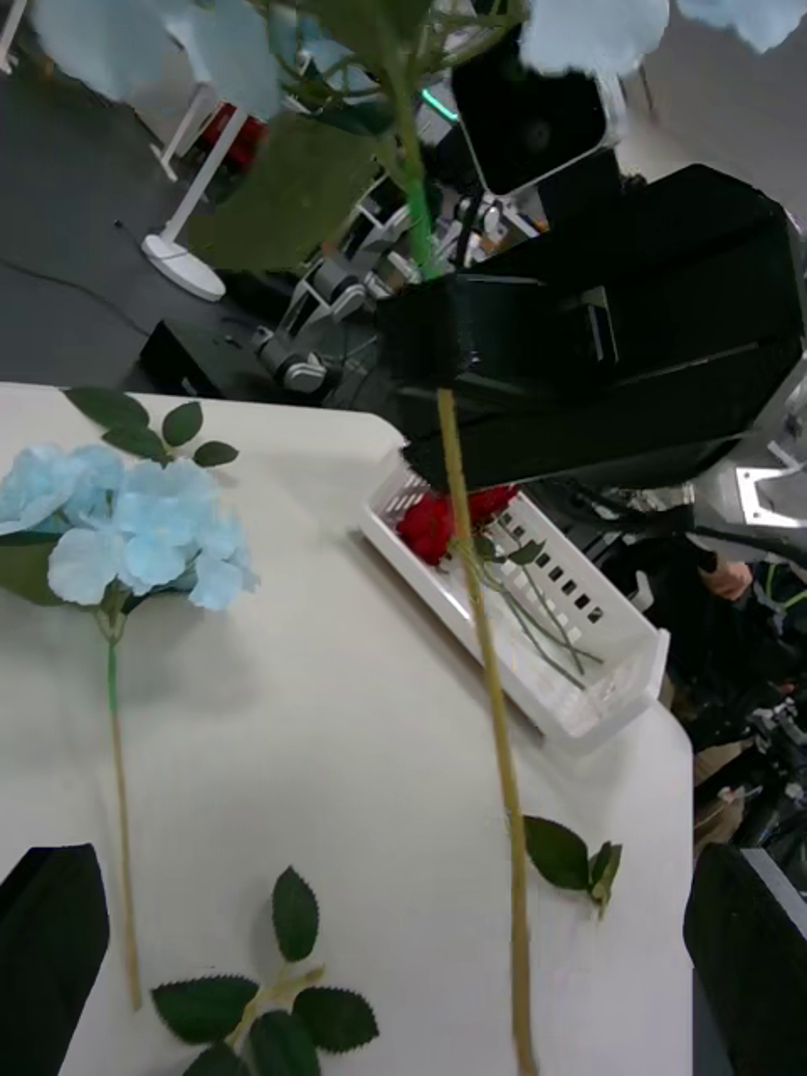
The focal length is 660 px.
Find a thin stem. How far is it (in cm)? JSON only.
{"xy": [133, 965], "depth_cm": 28.3}
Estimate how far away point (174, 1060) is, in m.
0.268
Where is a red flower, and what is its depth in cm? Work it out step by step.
Pixel: (427, 528)
Opposite edges: (407, 511), (450, 539)
Span in pixels = sqrt((450 - 407)^2 + (539 - 511)^2) = 51 px
True span: about 6.0 cm
Depth = focal length * true span / span in pixels = 660 * 6.0 / 51 = 77.6 cm
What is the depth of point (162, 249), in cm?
333.5
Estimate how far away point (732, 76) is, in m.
4.387
